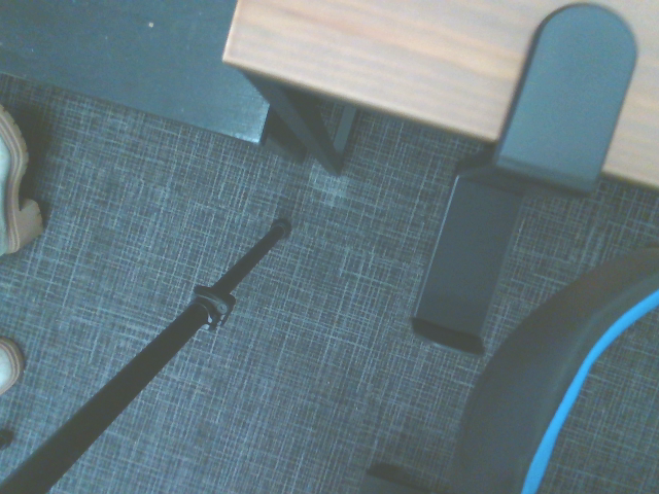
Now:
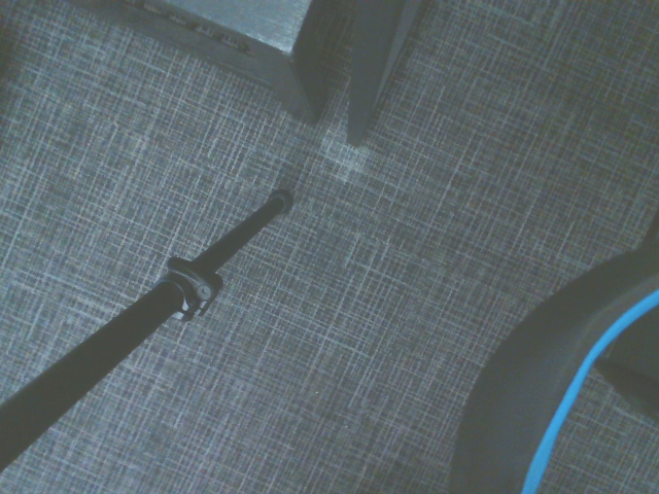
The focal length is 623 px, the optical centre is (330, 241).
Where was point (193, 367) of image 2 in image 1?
[225, 372]
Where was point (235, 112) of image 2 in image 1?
[236, 160]
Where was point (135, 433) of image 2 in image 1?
[185, 431]
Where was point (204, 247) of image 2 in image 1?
[223, 272]
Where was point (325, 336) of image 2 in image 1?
[330, 335]
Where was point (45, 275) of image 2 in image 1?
[98, 309]
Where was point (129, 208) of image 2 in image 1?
[160, 247]
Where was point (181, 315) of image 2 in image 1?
[208, 327]
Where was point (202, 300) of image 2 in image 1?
[221, 314]
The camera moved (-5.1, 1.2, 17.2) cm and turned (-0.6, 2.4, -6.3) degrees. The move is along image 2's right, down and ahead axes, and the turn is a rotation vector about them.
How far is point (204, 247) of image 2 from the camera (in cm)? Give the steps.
In image 1: (223, 272)
Lens distortion: small
Corrected for the turn = (223, 272) rotated by (0.6, -2.4, 6.3) degrees = (194, 252)
Shift in x = 194 − 204 = -10 px
Pixels from centre = 194 − 330 = -136 px
Depth = (focal length × move right − pixels from centre × move ahead) ÷ shift = (623 × (-5.1) − (-136) × 17.2) ÷ (-10) = (-3177.3 − (-2339.2)) ÷ (-10) = -838.1 ÷ (-10) = 83.8 cm
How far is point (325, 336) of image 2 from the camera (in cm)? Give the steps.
In image 1: (330, 335)
Lens distortion: small
Corrected for the turn = (330, 335) rotated by (0.6, -2.4, 6.3) degrees = (294, 326)
Shift in x = 294 − 325 = -31 px
Pixels from centre = 294 − 330 = -36 px
Depth = (focal length × move right − pixels from centre × move ahead) ÷ shift = (623 × (-5.1) − (-36) × 17.2) ÷ (-31) = (-3177.3 − (-619.2)) ÷ (-31) = -2558.1 ÷ (-31) = 82.5 cm
